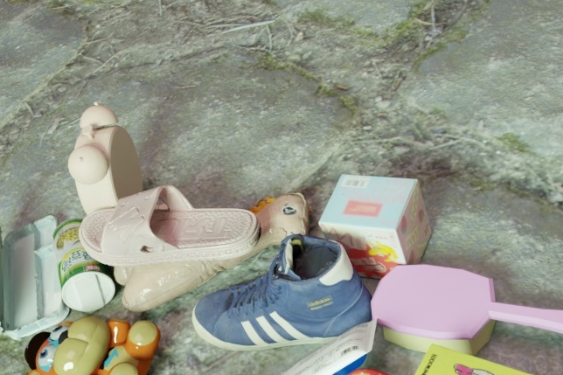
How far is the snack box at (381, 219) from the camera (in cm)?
90.8
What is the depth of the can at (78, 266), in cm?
106.3
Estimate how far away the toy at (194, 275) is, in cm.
102.2
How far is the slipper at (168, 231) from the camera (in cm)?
96.6
